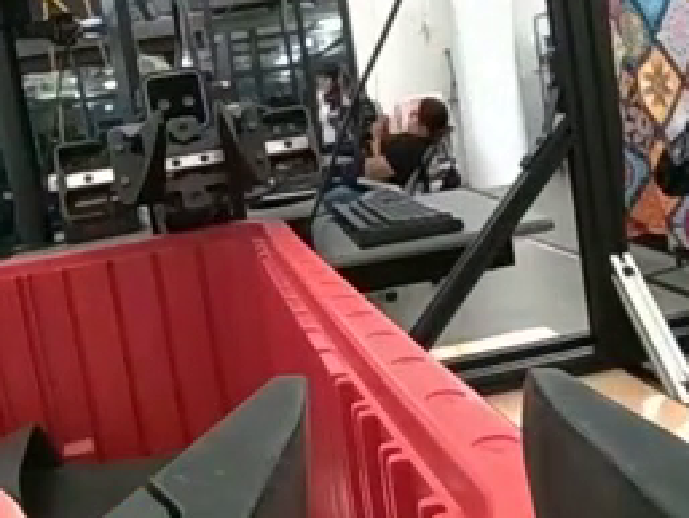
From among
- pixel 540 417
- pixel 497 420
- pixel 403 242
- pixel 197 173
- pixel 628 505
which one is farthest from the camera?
pixel 403 242

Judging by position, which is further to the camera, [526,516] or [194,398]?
[194,398]

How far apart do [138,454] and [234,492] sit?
0.600 m

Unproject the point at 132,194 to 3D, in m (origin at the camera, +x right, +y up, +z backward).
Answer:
(-0.141, 0.043, -0.575)

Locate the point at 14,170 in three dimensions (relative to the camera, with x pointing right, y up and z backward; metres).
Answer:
(-0.496, 0.133, -1.291)

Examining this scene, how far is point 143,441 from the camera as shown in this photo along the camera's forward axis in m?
0.641

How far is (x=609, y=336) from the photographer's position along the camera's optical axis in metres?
0.812

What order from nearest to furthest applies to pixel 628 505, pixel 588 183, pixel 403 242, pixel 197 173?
pixel 628 505 < pixel 197 173 < pixel 588 183 < pixel 403 242

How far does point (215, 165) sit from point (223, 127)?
30 millimetres

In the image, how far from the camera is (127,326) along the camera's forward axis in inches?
24.82

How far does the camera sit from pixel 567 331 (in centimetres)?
96.9

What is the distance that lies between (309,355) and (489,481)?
181 mm

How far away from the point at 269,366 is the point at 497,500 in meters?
0.451

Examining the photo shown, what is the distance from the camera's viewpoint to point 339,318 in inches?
11.70

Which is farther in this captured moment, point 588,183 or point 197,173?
point 588,183

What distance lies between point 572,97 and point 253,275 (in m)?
0.353

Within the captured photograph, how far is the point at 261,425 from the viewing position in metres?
0.089

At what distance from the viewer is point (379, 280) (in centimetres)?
126.2

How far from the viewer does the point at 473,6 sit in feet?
18.500

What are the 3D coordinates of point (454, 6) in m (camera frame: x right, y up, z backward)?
(0.718, 1.657, -5.701)

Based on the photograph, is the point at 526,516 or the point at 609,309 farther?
the point at 609,309

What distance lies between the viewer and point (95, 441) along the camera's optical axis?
2.084 feet

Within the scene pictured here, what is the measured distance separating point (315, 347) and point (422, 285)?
1.010m
